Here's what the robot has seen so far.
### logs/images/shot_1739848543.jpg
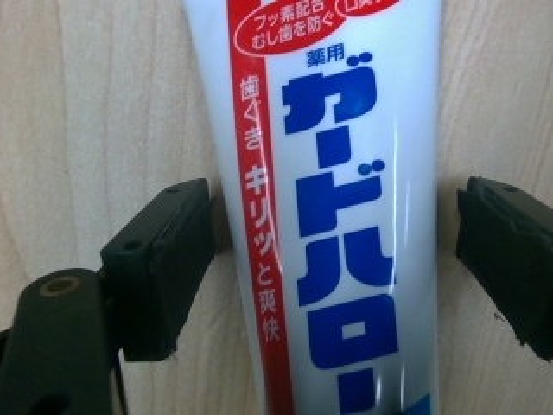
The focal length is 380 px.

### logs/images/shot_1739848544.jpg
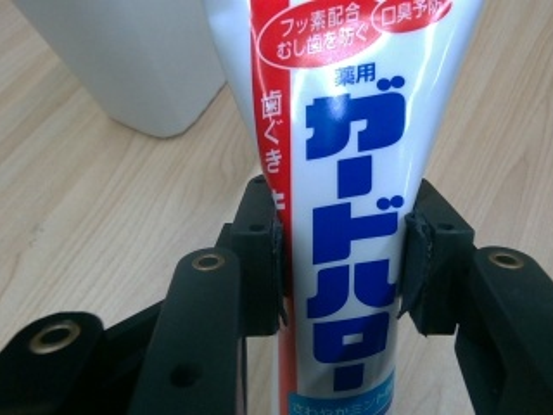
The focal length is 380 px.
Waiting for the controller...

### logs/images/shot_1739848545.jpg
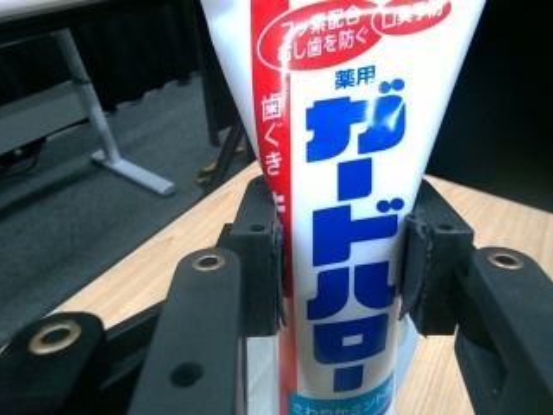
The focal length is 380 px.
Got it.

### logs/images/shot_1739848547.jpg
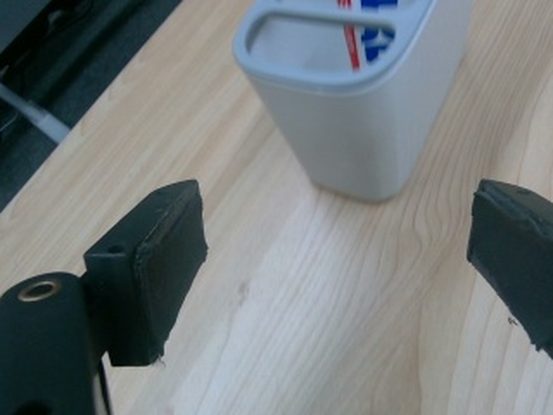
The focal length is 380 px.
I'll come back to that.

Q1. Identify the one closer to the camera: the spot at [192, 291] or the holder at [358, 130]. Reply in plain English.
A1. Closer: the holder at [358, 130]

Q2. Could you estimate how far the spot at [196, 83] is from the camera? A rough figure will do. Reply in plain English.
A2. That's 0.34 m.

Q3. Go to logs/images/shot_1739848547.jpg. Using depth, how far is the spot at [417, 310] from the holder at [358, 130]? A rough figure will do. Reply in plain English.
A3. approx 0.10 m

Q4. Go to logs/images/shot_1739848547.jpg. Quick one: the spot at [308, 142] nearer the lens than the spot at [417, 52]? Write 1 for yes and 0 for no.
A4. 0

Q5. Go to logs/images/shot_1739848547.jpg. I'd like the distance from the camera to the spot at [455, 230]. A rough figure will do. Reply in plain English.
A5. Approximately 0.21 m.

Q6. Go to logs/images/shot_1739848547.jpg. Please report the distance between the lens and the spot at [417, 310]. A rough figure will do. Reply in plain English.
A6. I'd say 0.20 m.

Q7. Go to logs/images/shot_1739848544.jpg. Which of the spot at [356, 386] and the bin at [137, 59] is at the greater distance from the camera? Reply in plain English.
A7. The bin at [137, 59], by depth.

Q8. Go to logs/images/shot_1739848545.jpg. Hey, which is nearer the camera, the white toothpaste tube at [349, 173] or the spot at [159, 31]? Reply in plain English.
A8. I'd say the white toothpaste tube at [349, 173].

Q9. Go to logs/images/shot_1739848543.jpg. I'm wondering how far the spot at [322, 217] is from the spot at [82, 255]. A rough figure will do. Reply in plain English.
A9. Roughly 0.07 m in a straight line.

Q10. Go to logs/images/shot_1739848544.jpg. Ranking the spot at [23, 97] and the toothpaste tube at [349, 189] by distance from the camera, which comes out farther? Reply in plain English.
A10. The spot at [23, 97] is the more distant one.

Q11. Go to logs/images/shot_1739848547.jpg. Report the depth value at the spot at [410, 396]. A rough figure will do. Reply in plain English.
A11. I'd say 0.18 m.

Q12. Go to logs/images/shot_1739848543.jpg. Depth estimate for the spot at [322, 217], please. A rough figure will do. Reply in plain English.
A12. Around 0.07 m.

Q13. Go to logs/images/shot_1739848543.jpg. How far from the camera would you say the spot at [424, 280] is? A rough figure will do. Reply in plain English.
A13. The spot at [424, 280] sits about 0.08 m away.

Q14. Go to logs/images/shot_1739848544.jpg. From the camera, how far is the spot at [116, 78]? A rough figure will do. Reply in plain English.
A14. 0.21 m.

